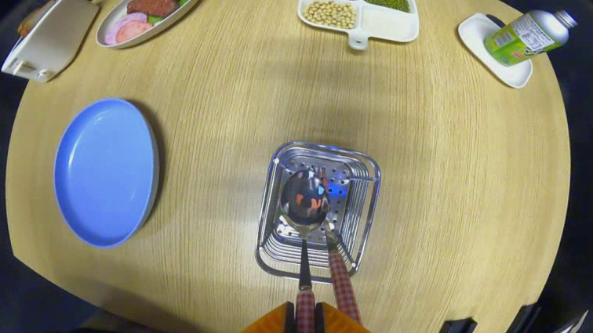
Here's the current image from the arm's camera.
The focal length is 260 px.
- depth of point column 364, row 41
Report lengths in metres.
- roughly 0.261 metres
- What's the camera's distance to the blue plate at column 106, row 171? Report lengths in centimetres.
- roughly 27.3 centimetres
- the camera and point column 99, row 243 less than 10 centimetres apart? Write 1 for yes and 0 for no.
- 0
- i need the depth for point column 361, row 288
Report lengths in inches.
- roughly 9.9 inches
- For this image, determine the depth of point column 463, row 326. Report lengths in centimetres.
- roughly 22.5 centimetres
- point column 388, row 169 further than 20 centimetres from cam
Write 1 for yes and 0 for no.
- 1
